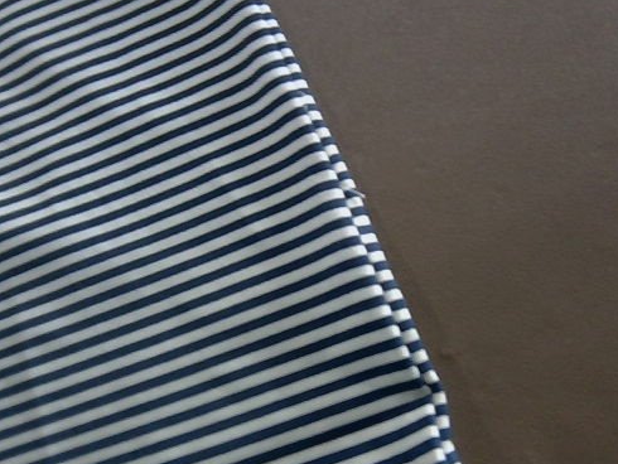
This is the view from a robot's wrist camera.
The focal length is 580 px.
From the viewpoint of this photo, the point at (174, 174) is 20.1 centimeters away.
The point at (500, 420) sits 16.0 centimeters from the camera.
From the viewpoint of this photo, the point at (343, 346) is 17.0 centimeters away.
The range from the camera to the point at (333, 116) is 19.1 centimeters.
